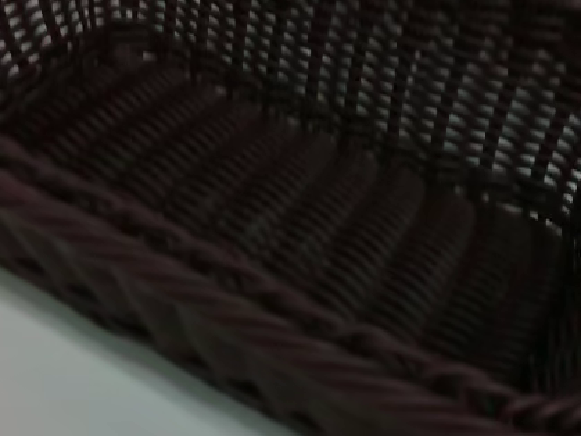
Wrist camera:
Question: Pixel x=343, y=371: more than 100 millimeters from the lens or not?
A. Yes B. No
Answer: A.

Question: Pixel x=175, y=36: more than 200 millimeters from the lens or not?
A. Yes B. No
Answer: A.

Question: Pixel x=254, y=113: more than 200 millimeters from the lens or not?
A. No B. Yes
Answer: B.

